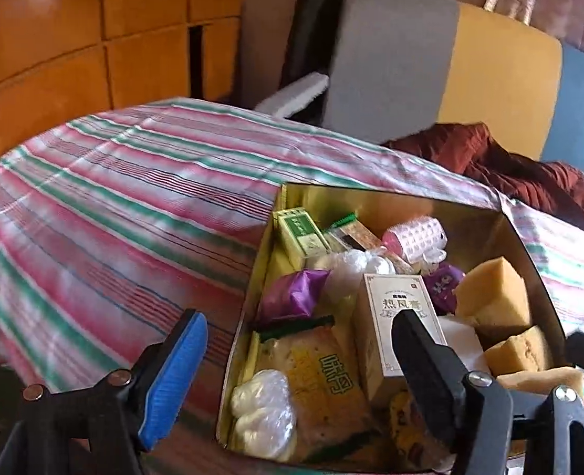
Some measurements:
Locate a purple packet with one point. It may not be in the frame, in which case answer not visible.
(295, 292)
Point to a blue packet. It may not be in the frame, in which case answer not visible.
not visible
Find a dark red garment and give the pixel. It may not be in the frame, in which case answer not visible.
(516, 169)
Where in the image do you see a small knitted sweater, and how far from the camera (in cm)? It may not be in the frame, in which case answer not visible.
not visible
